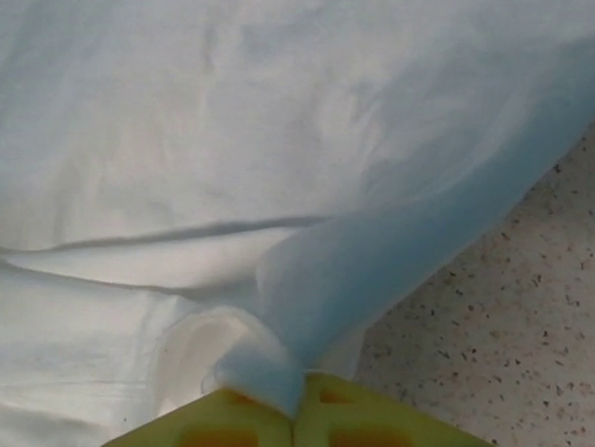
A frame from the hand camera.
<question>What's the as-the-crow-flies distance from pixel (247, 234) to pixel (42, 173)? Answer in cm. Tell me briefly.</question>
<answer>Roughly 13.4 centimetres in a straight line.</answer>
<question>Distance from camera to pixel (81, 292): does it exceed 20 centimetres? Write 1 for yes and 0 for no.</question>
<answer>1</answer>
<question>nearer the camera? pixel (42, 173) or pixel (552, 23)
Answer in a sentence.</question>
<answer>The closer one is pixel (552, 23).</answer>
